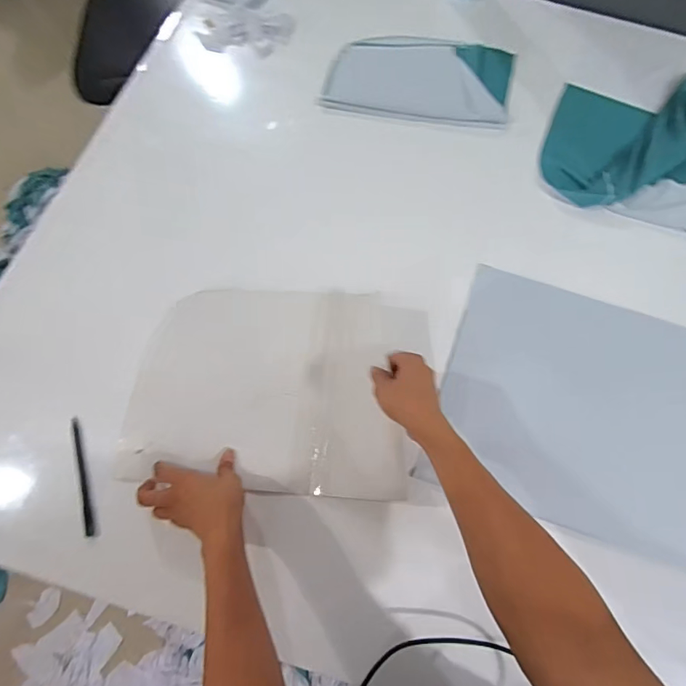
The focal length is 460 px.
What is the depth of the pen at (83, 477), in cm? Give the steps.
Opposite edges: (76, 417), (91, 538)
Actual span across the view ≈ 15.8 cm
Apparent span = √((91 − 76)² + (538 − 417)²) = 122 px
Distance = focal length × actual span / apparent span = 460 × 15.8 / 122 = 59.6 cm
